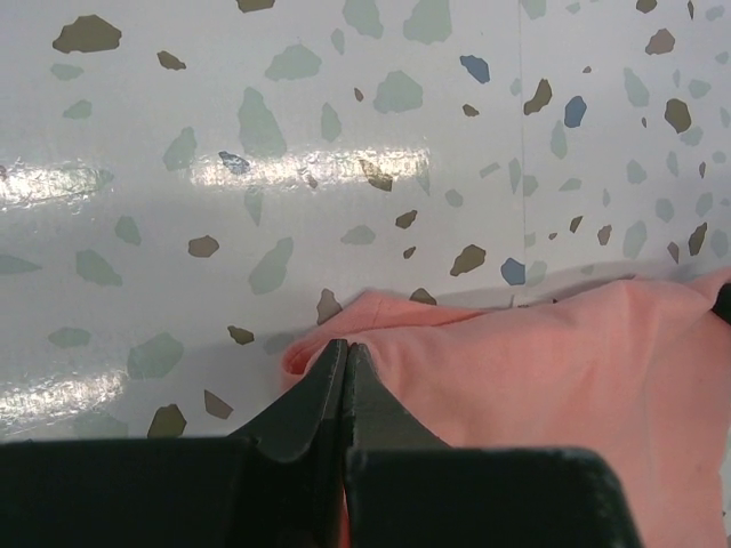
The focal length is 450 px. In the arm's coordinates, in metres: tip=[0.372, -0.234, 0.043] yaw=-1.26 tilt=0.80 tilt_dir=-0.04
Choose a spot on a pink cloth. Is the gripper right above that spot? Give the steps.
Pink cloth: at (618, 370)
Where the gripper would land: (327, 332)
Offset right in the image: about 0.129 m
Offset up in the image: about -0.023 m
Image right, in the arm's axes = (cos(yaw), sin(yaw)) = (cos(-1.26), sin(-1.26)) = (0.306, -0.952)
Image up, in the arm's axes = (-sin(yaw), cos(yaw)) = (0.952, 0.306)
Move = offset right * image right + offset up * image up = 0.129 * (0.306, -0.952) + (-0.023) * (0.952, 0.306) = (0.018, -0.130) m
Target = tip + move = (0.372, -0.234) + (0.018, -0.130) = (0.390, -0.364) m
Length of the move = sqrt(0.018^2 + (-0.130)^2) = 0.131 m
Lined up (within 0.02 m)? 0.131 >= 0.02, so no
